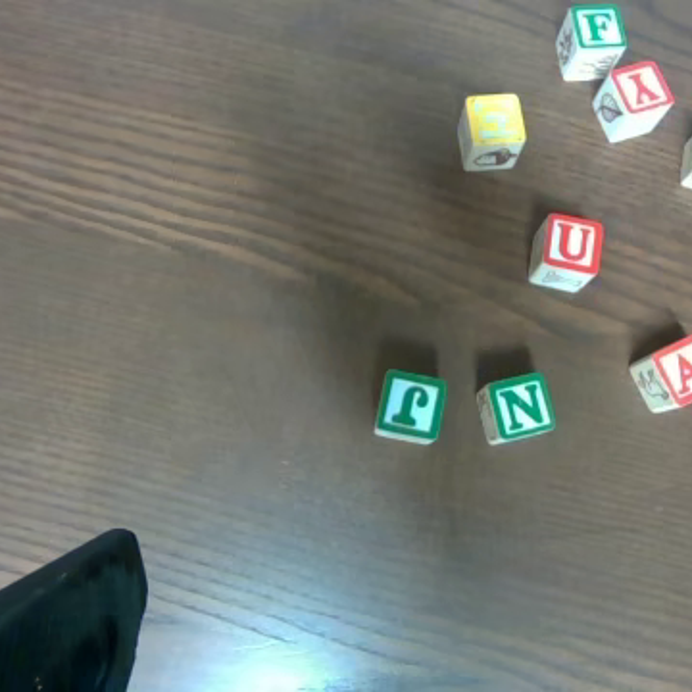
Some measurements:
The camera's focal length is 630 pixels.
Question: Suppose a camera move to centre the yellow-topped cube at (491,133) is too small. Which side of centre will the yellow-topped cube at (491,133) still be on, left or right?
Answer: right

Question: If the camera had to face the yellow-topped cube at (491,133) squarely, which way would it rotate, right or left?
Answer: right

